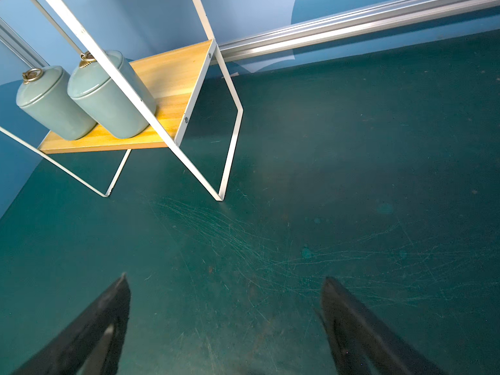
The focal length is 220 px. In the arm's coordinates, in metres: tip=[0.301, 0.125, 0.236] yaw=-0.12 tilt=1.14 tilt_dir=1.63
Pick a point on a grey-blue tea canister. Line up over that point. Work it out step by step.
Grey-blue tea canister: at (43, 99)
Spot straight below the gripper: (284, 329)
Error right in the image ≈ -0.254 m
Error up in the image ≈ 0.230 m
Image right, in the arm's axes = (cos(yaw), sin(yaw)) = (cos(-0.12), sin(-0.12)) = (0.993, -0.120)
Image up, in the arm's axes = (-sin(yaw), cos(yaw)) = (0.120, 0.993)
Move = error right × image right + error up × image up = -0.254 × (0.993, -0.120) + 0.230 × (0.120, 0.993) = (-0.225, 0.259) m
Goal = tip + move = (0.301, 0.125) + (-0.225, 0.259) = (0.076, 0.384) m
Distance to move = √((-0.225)² + 0.259²) = 0.343 m
Lined up before moving (within 0.02 m)? 0.343 ≥ 0.02, so no
